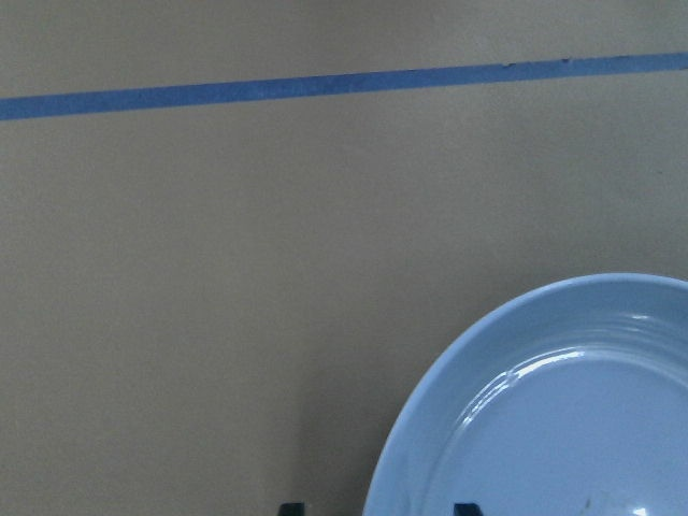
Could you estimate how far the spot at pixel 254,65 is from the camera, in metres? 0.215 metres
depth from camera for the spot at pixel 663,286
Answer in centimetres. 17.8 centimetres
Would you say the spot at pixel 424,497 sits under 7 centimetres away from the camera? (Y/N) N
